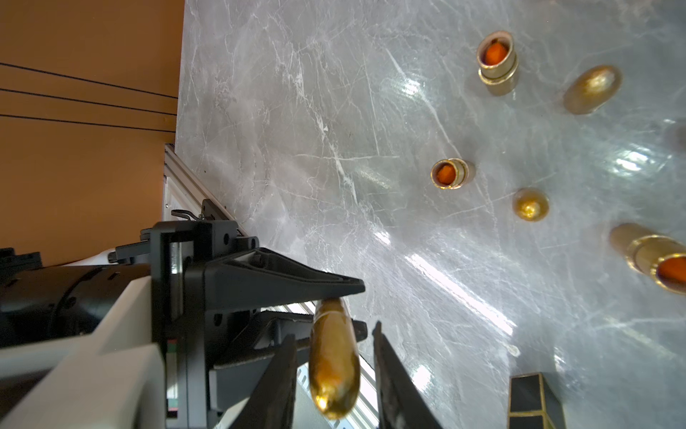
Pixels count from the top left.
(1) If you measured from the camera, would pixel [323, 134] or pixel [266, 118] be closer?
Solution: Pixel [323, 134]
(2) So how far away from us is pixel [327, 336] in this picture? Measure in cm.
Solution: About 9.2 centimetres
(3) Less than 9.1 centimetres between the lens and pixel [542, 138]?
Solution: No
(4) how far away is pixel [579, 292] from the camera in this shot
Measure in cm.
Solution: About 15.8 centimetres
(5) Looking at this photo, what's the depth of pixel [581, 267]? Measure in cm.
Solution: About 15.6 centimetres
(6) Depth of pixel [510, 345] from the viewer? Measure in cm.
Solution: About 18.5 centimetres
(7) What distance separates pixel [581, 267] from pixel [542, 138]? Measure in cm.
Solution: About 8.2 centimetres
(8) In the actual world, pixel [579, 292] is how far from pixel [323, 134]? Measure in cm.
Solution: About 24.5 centimetres
